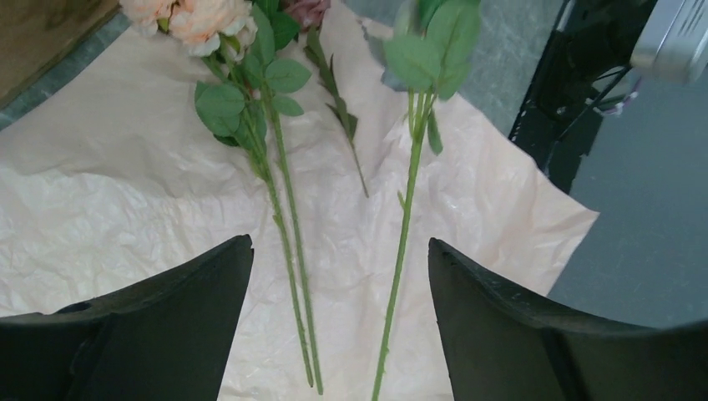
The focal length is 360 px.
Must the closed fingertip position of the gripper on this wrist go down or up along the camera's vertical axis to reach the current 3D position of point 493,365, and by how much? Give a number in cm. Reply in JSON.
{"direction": "down", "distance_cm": 1.9}

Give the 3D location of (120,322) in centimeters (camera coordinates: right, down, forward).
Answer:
(-4.3, 2.2, 6.7)

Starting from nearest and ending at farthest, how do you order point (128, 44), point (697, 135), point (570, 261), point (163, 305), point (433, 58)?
point (163, 305), point (433, 58), point (128, 44), point (570, 261), point (697, 135)

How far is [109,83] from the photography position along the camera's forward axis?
335 mm

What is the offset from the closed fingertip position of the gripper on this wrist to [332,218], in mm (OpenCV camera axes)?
(-16, 0, 248)

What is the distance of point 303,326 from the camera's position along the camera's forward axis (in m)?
0.388

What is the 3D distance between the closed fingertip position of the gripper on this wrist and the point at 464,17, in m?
0.191

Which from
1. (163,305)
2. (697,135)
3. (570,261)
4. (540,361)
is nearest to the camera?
(540,361)

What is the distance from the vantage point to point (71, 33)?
321mm

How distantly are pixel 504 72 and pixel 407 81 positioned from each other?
0.948ft

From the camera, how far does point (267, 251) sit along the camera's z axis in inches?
14.83

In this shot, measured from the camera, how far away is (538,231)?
0.442 metres

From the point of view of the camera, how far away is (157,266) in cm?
34.4

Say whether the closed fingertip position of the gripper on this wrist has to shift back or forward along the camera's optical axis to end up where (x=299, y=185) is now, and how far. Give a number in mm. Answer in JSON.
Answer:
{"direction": "forward", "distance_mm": 237}

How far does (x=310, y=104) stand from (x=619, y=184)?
1.531 feet

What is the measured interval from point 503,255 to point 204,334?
15.62 inches

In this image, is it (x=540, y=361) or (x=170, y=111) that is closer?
(x=540, y=361)

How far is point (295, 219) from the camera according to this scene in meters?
0.384

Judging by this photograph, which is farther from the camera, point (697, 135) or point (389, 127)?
point (697, 135)

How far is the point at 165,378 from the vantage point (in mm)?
83

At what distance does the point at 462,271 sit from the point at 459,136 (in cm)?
33.0

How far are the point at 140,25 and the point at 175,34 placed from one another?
1.65 inches

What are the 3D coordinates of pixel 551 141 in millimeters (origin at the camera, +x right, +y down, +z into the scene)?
(271, -83, 488)

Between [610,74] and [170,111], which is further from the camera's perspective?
[610,74]

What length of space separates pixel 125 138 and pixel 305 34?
20.6cm

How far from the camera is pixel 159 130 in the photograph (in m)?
0.349

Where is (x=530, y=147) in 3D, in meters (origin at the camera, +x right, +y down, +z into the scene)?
(0.237, -0.074, 0.479)
